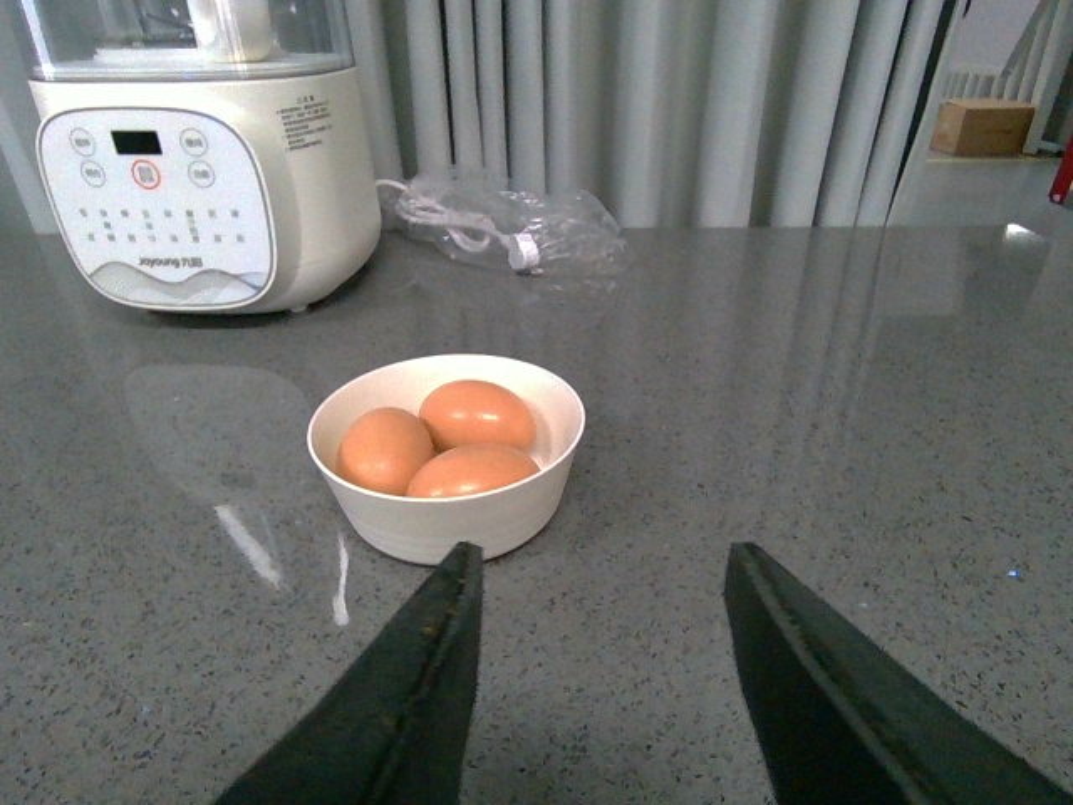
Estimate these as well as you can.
Operator: Report the depth value at the white bowl. Give it in m.
Robot: roughly 0.26 m
Operator: What's the z-distance of the egg located at 471,468 from the camera? Give it in m.
Robot: roughly 0.26 m
Operator: How long would the egg located at 471,468 be if I held it up to a ruler? Give it in m.
Robot: roughly 0.05 m
